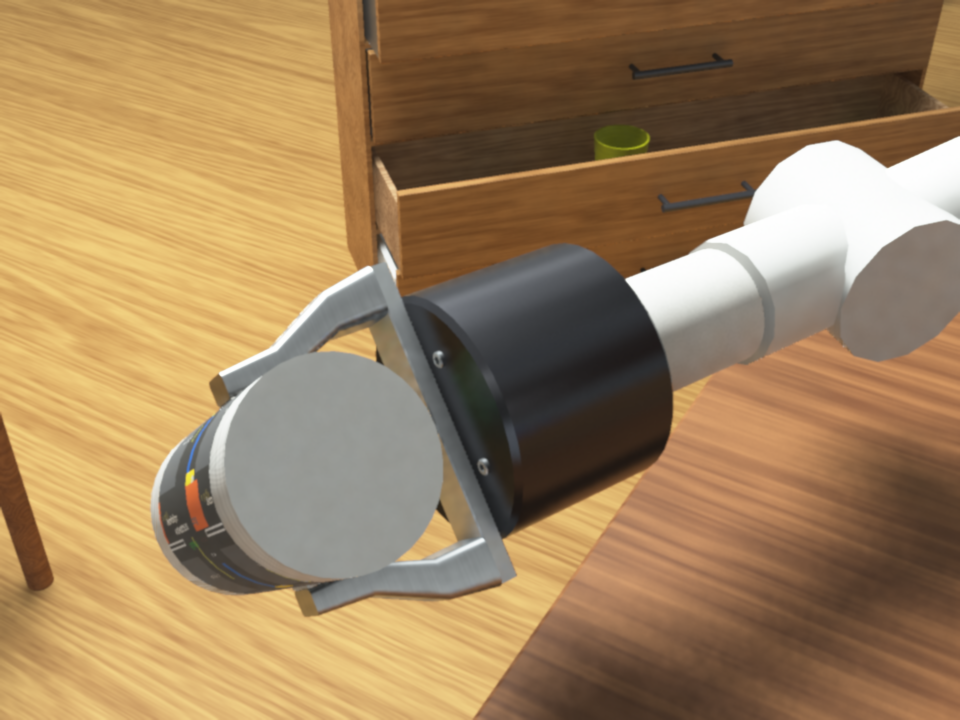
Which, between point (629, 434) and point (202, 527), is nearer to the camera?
point (202, 527)

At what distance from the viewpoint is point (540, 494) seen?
1.096ft

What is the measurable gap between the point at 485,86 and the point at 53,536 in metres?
0.763

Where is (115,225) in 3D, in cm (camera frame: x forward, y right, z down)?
(186.7, -58.8, -21.7)

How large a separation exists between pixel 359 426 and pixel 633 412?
0.339 feet

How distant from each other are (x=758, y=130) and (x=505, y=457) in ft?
5.071

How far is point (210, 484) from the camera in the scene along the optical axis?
0.878ft

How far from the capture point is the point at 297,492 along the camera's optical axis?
26.1 centimetres

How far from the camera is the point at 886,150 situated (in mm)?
1605

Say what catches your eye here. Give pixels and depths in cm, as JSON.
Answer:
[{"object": "bottle", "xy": [300, 479], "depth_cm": 26.2}]

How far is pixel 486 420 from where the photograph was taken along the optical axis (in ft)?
1.078

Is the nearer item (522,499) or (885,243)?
(522,499)

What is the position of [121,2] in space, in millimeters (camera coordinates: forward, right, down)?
(2673, -828, -826)

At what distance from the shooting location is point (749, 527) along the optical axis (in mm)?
460

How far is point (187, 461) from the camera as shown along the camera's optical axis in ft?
0.970

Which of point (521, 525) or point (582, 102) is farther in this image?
point (582, 102)

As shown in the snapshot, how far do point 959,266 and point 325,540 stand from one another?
27.5 cm

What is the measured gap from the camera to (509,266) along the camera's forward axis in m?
0.357
